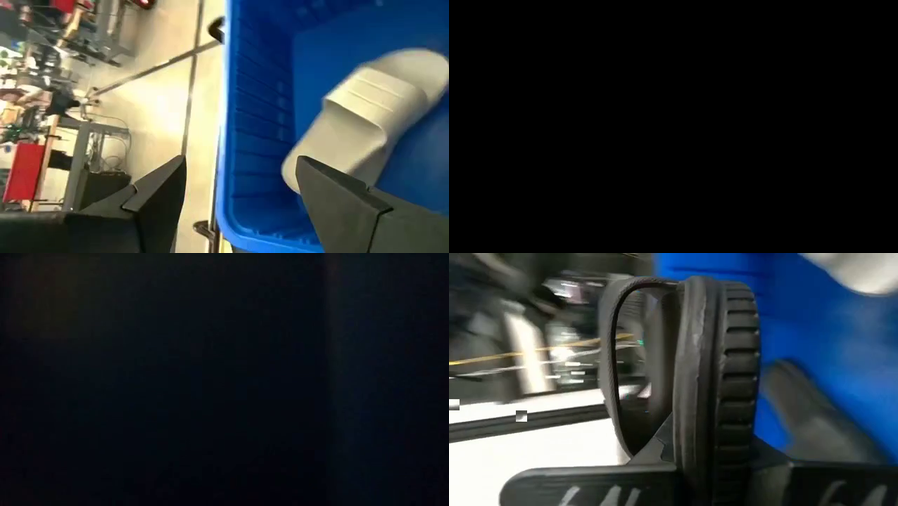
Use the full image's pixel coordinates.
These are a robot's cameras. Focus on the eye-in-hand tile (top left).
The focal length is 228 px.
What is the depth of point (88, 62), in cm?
471.1
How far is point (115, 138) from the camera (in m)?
3.254
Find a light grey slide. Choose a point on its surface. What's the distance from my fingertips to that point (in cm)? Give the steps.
Where the fingertips would meet: at (247, 168), depth ~ 11.0 cm
Light grey slide: at (364, 134), depth ~ 30.7 cm
Ahead = object depth - fingertip depth = 30.7 - 11.0 = 19.7 cm
Right of the fingertips ~ 18.0 cm
Down from the fingertips ~ -1.2 cm
Straight-line distance = sqrt(ahead**2 + right**2 + down**2) = sqrt(19.7**2 + 18.0**2 + (-1.2)**2) = 26.7 cm
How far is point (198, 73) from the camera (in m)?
2.294
